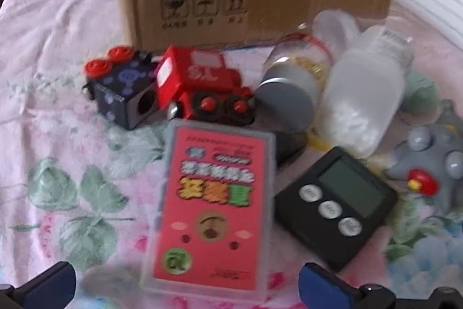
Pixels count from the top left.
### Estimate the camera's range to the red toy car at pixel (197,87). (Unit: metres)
0.180

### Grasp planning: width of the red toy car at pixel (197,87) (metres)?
0.057

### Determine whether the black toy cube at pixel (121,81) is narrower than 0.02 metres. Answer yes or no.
No.

